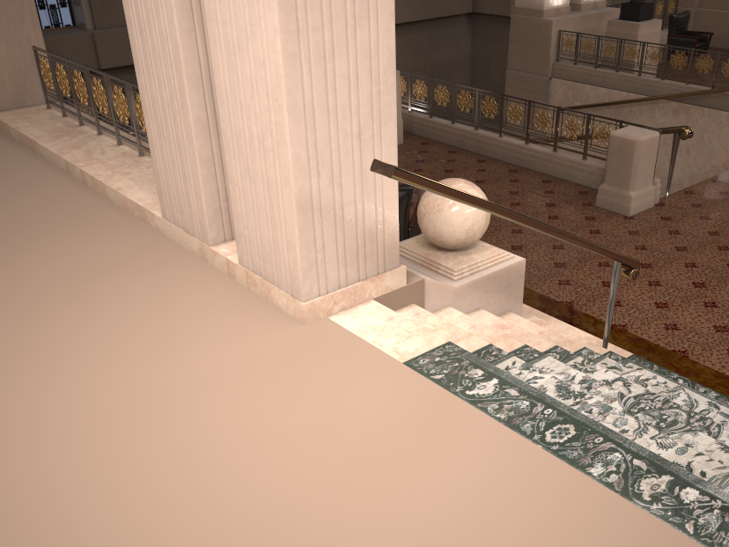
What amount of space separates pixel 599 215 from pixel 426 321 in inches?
170

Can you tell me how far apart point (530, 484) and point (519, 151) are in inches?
286

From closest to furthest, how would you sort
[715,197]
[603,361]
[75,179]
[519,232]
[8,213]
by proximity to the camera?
[603,361] < [8,213] < [75,179] < [519,232] < [715,197]

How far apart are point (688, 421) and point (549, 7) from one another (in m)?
11.7

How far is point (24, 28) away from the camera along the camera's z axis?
8400 mm

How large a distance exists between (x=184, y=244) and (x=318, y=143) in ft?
5.61

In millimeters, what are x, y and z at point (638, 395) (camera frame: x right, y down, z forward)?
(1530, 679, 4223)

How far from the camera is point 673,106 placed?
493 inches

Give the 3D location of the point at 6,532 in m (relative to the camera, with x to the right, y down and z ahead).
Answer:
(-1.36, 0.99, 2.93)

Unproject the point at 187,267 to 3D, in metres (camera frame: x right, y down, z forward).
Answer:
(-1.14, -0.03, 5.07)

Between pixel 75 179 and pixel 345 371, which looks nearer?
pixel 345 371

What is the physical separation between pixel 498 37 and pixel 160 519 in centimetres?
2093

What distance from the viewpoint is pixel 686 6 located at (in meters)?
16.7

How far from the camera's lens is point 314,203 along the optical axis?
13.5ft

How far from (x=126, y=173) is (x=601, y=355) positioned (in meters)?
3.99

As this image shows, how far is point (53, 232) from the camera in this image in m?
5.69

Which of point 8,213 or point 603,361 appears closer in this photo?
point 603,361

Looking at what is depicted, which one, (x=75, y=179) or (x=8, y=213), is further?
(x=75, y=179)

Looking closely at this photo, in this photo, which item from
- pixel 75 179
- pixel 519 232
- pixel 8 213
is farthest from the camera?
pixel 519 232

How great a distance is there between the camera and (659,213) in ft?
27.0

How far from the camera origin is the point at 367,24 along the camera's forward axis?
3985mm

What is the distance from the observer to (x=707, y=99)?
1208 cm

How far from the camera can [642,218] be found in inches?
319
